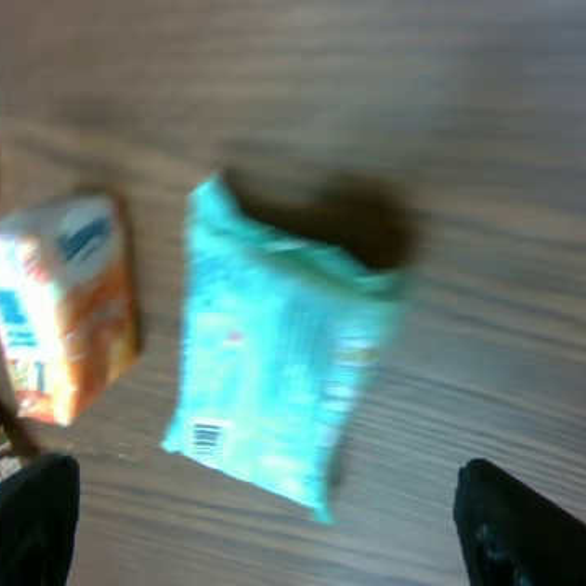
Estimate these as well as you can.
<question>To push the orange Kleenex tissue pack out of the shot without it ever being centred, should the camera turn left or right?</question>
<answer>right</answer>
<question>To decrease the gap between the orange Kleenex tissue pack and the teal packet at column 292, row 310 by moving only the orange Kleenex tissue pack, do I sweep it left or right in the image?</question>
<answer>right</answer>
